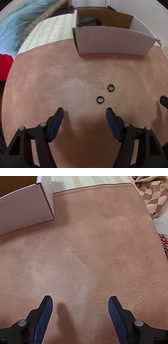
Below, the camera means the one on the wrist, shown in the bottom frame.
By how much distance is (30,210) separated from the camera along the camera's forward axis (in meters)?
0.15

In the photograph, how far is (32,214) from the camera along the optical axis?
6.36 inches

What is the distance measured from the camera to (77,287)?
14.4 cm

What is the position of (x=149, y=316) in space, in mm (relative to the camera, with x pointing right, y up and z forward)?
(80, -67, 126)

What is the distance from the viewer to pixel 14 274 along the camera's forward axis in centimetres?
15.5

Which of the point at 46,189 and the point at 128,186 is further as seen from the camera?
the point at 128,186

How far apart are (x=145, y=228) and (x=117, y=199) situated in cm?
7.1

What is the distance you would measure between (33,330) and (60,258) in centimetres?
10.3

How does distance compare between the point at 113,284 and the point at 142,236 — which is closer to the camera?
the point at 113,284

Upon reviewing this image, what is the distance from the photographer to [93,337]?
0.400ft

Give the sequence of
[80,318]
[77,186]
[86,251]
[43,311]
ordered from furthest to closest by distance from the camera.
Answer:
[77,186]
[86,251]
[80,318]
[43,311]

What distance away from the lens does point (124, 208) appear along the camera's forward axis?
185 mm

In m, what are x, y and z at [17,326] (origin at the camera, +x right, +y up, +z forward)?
(-0.043, -0.043, 0.065)

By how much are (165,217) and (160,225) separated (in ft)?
0.24

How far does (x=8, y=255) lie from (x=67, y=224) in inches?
3.98

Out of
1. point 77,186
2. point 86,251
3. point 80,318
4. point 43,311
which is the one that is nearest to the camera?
point 43,311

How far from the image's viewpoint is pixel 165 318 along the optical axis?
12.2cm

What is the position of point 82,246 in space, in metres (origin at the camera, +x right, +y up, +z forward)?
(-0.002, 0.018, 0.164)

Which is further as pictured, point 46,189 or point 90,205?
point 90,205

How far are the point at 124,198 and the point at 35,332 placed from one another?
0.739 feet

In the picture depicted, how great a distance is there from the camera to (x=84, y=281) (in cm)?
14.7

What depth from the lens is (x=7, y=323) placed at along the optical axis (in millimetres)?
130

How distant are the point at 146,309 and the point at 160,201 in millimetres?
577
